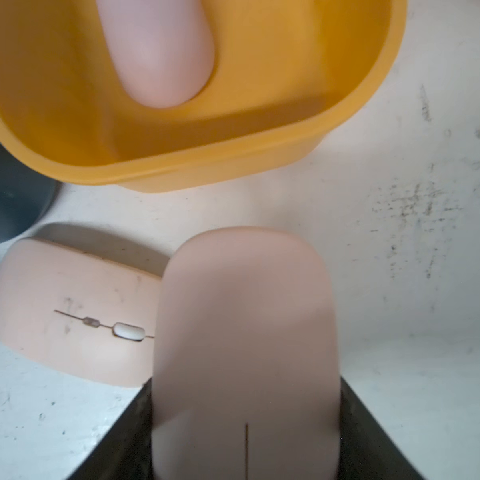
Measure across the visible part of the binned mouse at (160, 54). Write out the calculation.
Physical size ≈ 5.5 cm
Edge pixels: (109, 54), (215, 54)
Apparent size = 215 − 109 = 106 px
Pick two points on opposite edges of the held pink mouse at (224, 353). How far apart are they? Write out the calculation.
Physical size ≈ 5.3 cm
Edge pixels: (154, 353), (338, 353)
Apparent size = 338 − 154 = 184 px
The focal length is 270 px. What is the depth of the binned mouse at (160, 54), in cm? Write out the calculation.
Depth = focal length × physical size ÷ apparent size = 270 × 5.5 ÷ 106 = 14.0 cm
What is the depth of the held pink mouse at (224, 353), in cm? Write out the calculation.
Depth = focal length × physical size ÷ apparent size = 270 × 5.3 ÷ 184 = 7.8 cm
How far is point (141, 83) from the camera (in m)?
0.142
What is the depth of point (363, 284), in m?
0.151
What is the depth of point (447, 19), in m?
0.161
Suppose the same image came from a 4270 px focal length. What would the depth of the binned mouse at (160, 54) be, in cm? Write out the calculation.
Depth = focal length × physical size ÷ apparent size = 4270 × 5.5 ÷ 106 = 221.6 cm
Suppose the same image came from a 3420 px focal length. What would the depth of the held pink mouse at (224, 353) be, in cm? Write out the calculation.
Depth = focal length × physical size ÷ apparent size = 3420 × 5.3 ÷ 184 = 98.5 cm
